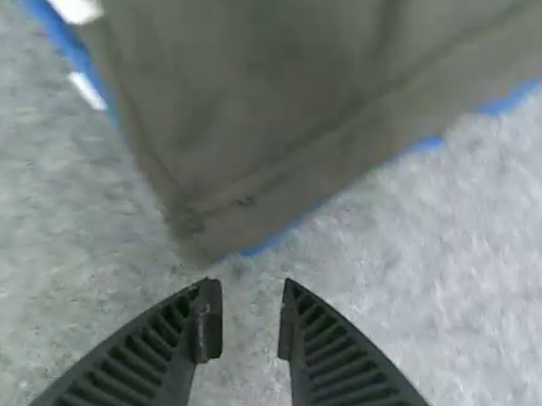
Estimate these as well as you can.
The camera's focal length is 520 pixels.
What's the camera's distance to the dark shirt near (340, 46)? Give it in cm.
15.3
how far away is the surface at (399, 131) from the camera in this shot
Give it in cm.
15.1
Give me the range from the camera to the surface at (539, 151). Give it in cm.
21.7
